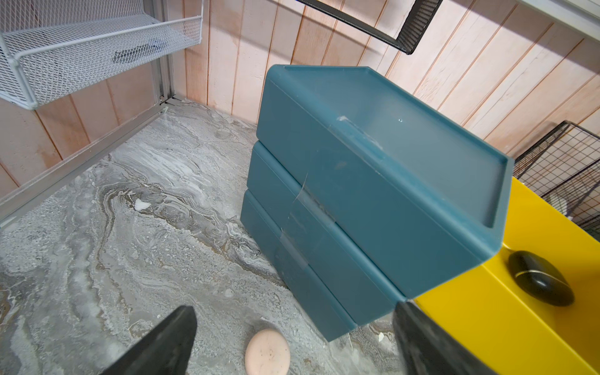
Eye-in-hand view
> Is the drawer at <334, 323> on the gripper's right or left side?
right
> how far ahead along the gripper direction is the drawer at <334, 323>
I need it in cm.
8.2 centimetres
